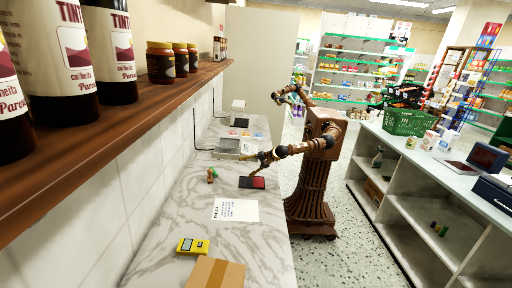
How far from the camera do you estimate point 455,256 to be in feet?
4.780

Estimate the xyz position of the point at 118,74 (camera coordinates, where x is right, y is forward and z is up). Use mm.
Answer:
(-232, 367, 117)

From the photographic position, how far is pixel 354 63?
4.797m

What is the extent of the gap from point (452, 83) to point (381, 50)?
4.816 feet

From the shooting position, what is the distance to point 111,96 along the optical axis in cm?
37.4

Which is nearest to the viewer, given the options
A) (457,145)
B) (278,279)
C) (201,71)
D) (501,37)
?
(278,279)

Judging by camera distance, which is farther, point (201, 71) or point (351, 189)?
point (351, 189)

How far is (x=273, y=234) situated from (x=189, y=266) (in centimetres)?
34.1

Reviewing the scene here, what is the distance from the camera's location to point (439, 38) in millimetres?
7305

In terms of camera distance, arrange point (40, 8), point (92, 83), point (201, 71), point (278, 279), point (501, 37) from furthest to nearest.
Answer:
point (501, 37)
point (201, 71)
point (278, 279)
point (92, 83)
point (40, 8)

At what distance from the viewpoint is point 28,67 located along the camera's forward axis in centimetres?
24.5

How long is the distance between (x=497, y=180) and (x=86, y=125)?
191.0 cm

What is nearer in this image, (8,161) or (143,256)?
(8,161)

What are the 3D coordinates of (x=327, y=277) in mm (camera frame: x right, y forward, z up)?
(563, 1712, -1052)

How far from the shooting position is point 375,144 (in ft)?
8.836

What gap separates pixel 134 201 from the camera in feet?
2.416

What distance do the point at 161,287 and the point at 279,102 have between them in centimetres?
140.9

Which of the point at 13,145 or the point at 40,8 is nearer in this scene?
the point at 13,145

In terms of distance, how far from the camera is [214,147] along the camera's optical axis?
5.189 ft

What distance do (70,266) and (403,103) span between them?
22.835 ft

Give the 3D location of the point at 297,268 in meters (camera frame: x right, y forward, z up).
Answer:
(0.336, 1.758, -1.007)

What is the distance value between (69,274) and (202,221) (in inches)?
19.20

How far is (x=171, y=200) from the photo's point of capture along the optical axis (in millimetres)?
1026
